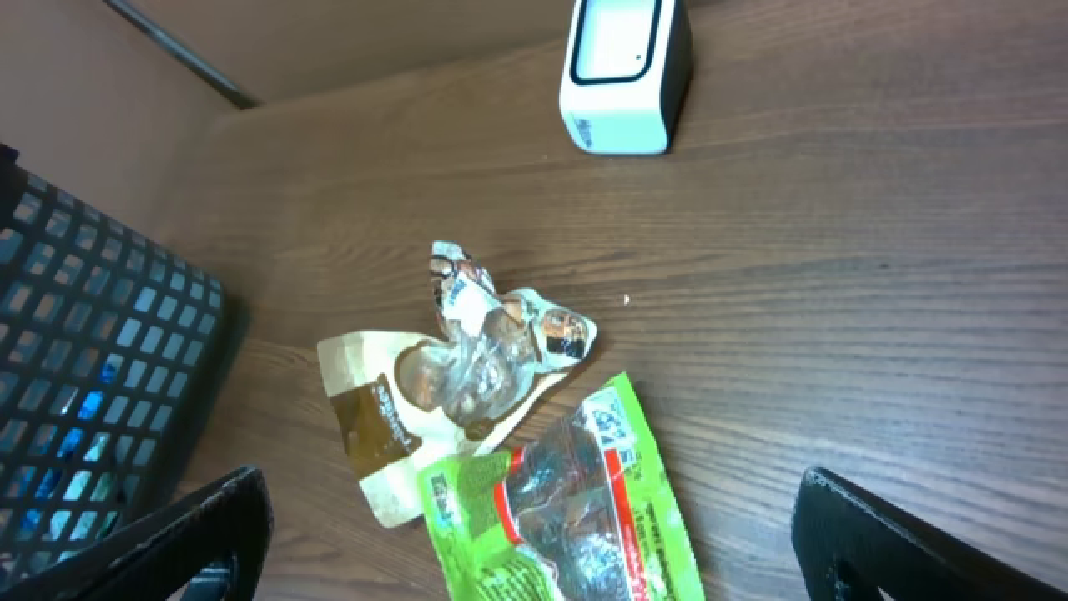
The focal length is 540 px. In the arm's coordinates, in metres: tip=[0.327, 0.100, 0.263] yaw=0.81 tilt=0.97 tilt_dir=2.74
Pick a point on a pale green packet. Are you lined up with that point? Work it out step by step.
Pale green packet: pixel (554, 518)
Where the gripper would land if it went straight down: (743, 544)
Error right in the picture ≈ -0.104 m
Error up in the picture ≈ 0.015 m
Picture right, in the arm's axes = (cos(yaw), sin(yaw)) = (cos(0.81), sin(0.81)) = (0.689, 0.724)
Picture up, in the arm's axes = (-sin(yaw), cos(yaw)) = (-0.724, 0.689)
Move = error right × picture right + error up × picture up = -0.104 × (0.689, 0.724) + 0.015 × (-0.724, 0.689) = (-0.083, -0.065) m
Goal = tip + move = (0.327, 0.100) + (-0.083, -0.065) = (0.244, 0.035) m
Distance to move = √((-0.083)² + (-0.065)²) = 0.105 m
Lined up (within 0.02 m)? 0.105 ≥ 0.02, so no
